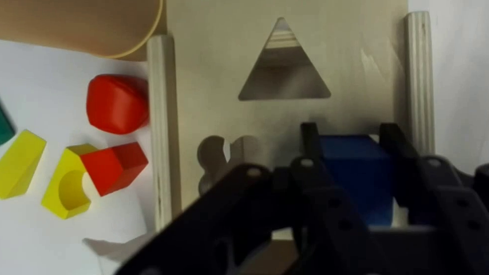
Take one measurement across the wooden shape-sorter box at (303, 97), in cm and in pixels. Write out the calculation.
True size ≈ 13.9 cm
Edges: (150, 113), (430, 85)
Size in pixels = √((430 − 150)² + (113 − 85)²) = 281 px
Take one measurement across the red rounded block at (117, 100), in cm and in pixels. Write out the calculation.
True size ≈ 4.9 cm
Edges: (117, 75), (117, 134)
Size in pixels = 134 − 75 = 59 px
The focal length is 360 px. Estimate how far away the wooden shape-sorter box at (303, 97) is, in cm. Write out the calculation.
Depth = focal length × true size ÷ size in pixels = 360 × 13.9 ÷ 281 = 17.8 cm
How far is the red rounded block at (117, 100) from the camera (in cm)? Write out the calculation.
Depth = focal length × true size ÷ size in pixels = 360 × 4.9 ÷ 59 = 29.9 cm
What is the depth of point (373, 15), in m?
0.175
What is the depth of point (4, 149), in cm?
36.9
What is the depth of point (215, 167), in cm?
19.8
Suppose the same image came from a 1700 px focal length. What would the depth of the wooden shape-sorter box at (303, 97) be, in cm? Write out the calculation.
Depth = focal length × true size ÷ size in pixels = 1700 × 13.9 ÷ 281 = 84.1 cm
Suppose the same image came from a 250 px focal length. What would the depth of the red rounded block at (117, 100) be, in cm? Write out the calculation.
Depth = focal length × true size ÷ size in pixels = 250 × 4.9 ÷ 59 = 20.8 cm
